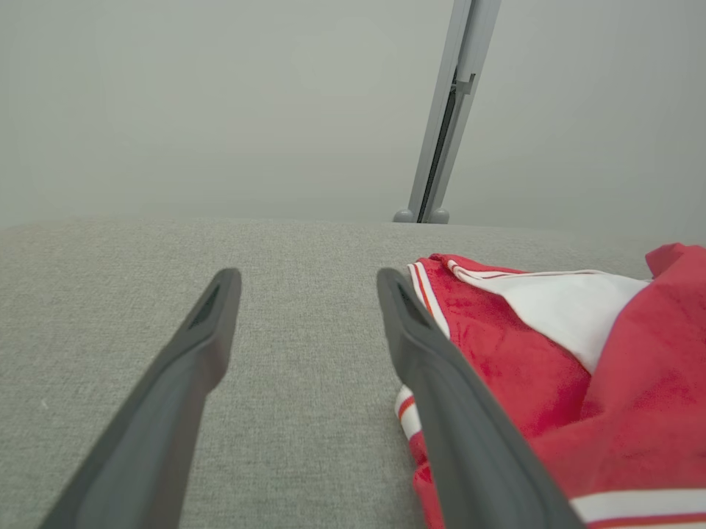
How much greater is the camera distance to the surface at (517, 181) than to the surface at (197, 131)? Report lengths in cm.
18.1
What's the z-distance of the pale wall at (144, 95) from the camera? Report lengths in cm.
54.7
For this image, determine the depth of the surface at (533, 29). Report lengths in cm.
61.9
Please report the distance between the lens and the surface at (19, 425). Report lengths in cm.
16.1
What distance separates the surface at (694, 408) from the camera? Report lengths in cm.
18.1
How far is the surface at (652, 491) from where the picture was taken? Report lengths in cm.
15.7
